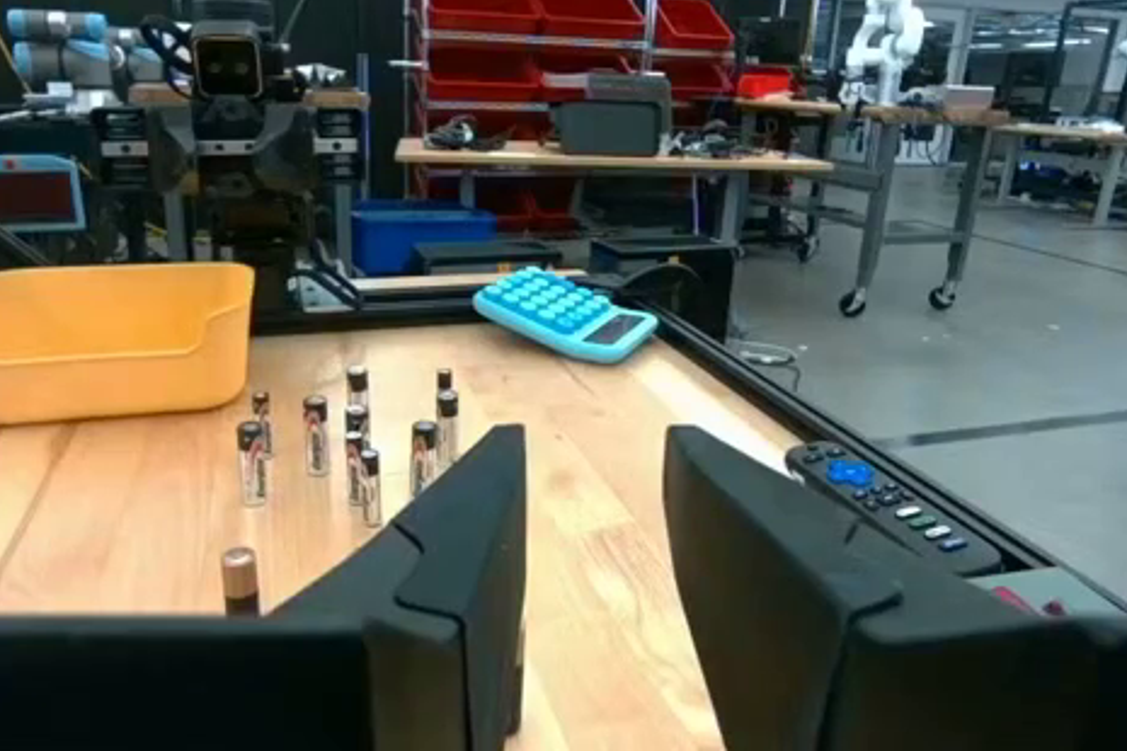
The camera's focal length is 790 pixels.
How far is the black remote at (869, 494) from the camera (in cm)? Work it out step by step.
True size ≈ 13.0 cm
Endpoints: (796, 448), (991, 571)
Size in pixels = √((991 - 796)² + (571 - 448)²) = 231 px
Depth = focal length · true size / size in pixels = 790 · 13.0 / 231 = 44.5 cm
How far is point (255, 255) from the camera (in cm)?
71.3
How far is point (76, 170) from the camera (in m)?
2.096
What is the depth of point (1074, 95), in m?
4.908
